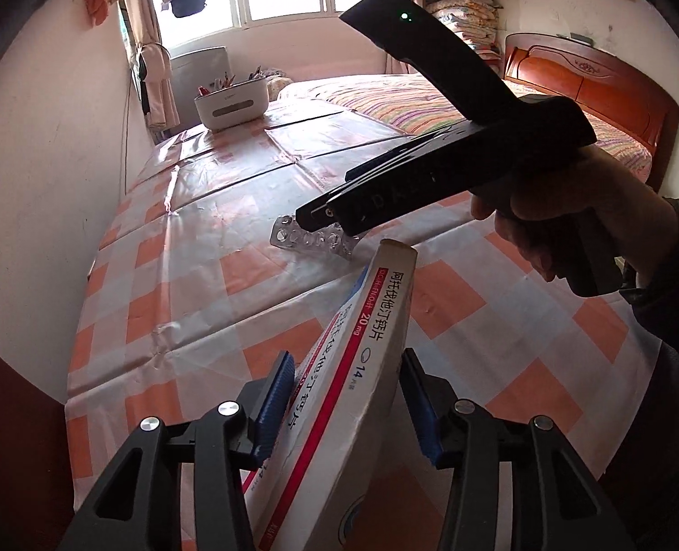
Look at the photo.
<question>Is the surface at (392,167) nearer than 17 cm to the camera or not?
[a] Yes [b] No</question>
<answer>[a] Yes</answer>
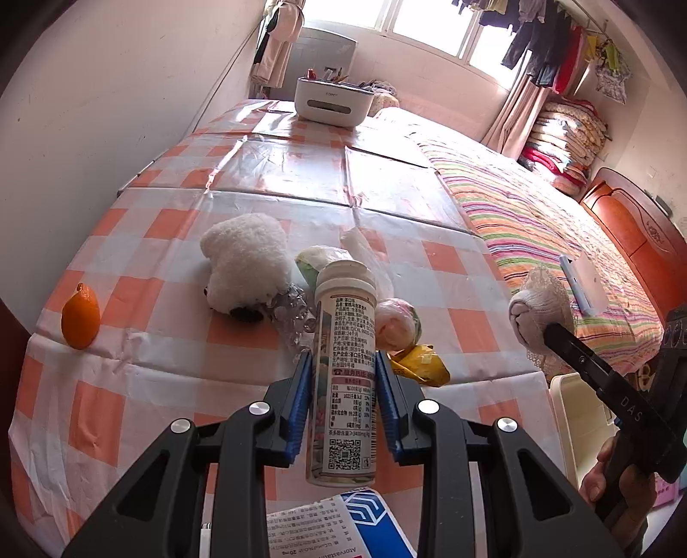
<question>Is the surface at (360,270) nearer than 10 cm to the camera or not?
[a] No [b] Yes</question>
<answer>[a] No</answer>
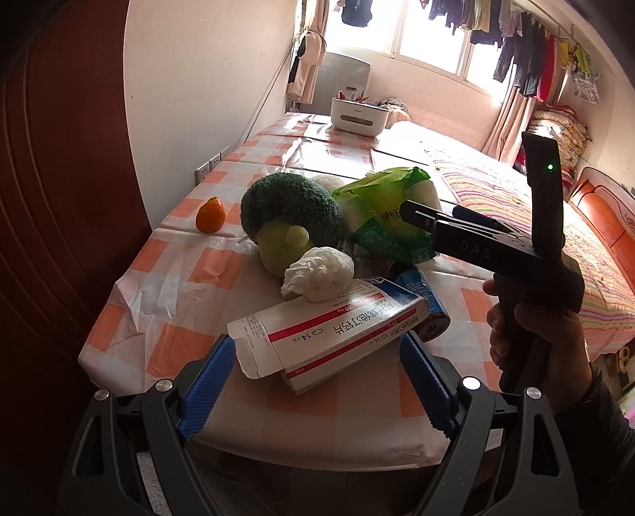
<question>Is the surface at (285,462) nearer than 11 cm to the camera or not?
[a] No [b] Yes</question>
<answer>[a] No</answer>
